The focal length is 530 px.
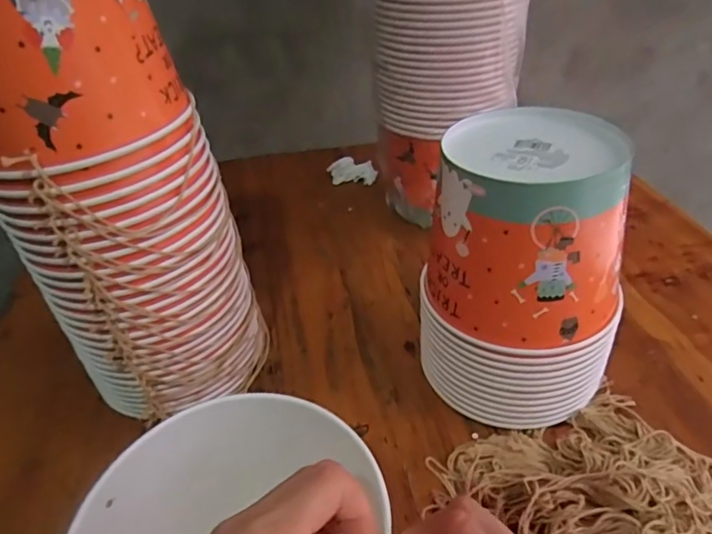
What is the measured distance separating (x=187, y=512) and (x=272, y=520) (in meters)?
0.12

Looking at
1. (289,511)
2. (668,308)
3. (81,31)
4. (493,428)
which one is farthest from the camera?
(668,308)

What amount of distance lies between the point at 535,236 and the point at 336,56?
583 millimetres

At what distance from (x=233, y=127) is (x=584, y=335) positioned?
664 mm

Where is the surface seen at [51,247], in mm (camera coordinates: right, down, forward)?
(-208, -13, 362)

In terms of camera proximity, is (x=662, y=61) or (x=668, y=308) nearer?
(x=668, y=308)

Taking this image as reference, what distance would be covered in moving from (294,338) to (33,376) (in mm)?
265

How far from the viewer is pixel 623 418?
1.428ft

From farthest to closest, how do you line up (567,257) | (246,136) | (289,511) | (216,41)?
(246,136) > (216,41) > (567,257) > (289,511)

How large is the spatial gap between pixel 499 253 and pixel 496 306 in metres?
0.04

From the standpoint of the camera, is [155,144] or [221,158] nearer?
[155,144]

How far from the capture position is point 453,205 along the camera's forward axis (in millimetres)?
380

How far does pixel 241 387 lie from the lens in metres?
0.51

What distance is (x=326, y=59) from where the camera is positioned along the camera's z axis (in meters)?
0.82

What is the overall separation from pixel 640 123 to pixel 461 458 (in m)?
0.82

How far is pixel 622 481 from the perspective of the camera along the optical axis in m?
0.36

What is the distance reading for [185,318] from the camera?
428 millimetres

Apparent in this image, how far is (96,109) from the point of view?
331 millimetres

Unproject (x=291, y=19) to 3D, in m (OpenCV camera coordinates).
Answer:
(-0.096, -0.368, 0.785)

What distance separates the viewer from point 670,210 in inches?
27.12

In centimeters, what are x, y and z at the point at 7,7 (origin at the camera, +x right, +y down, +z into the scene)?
(-19.3, -14.4, 29.3)

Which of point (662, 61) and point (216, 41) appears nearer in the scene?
point (216, 41)

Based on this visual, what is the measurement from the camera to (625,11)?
2.821ft
